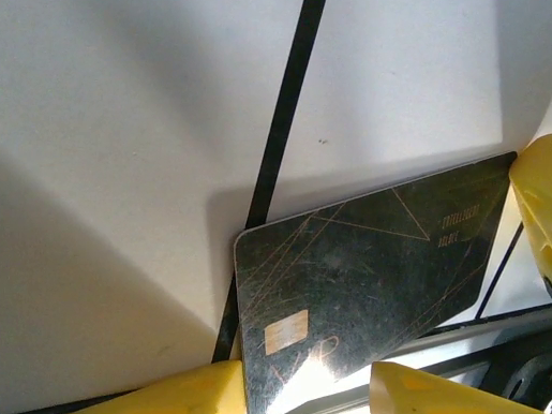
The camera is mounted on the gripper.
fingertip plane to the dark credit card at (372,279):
0.7 in
